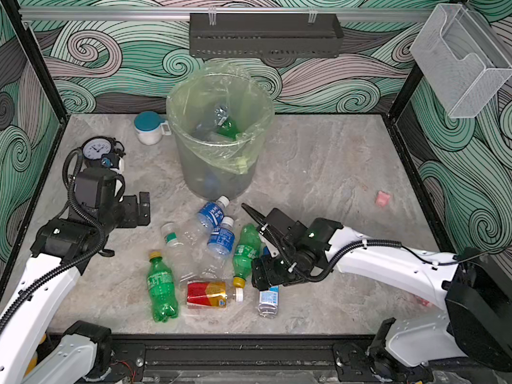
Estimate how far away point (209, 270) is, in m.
0.823
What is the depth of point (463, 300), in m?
0.415
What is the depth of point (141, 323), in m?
0.805
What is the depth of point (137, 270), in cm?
88.5
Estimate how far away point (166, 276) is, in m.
0.823
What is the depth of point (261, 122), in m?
0.834
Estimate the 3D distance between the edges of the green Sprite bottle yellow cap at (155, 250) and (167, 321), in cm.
16.6
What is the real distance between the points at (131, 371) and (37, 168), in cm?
67.2
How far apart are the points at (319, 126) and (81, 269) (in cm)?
92.5
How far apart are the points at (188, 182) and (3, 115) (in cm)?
53.9
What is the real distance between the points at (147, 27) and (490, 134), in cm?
94.5
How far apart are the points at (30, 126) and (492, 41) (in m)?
1.254
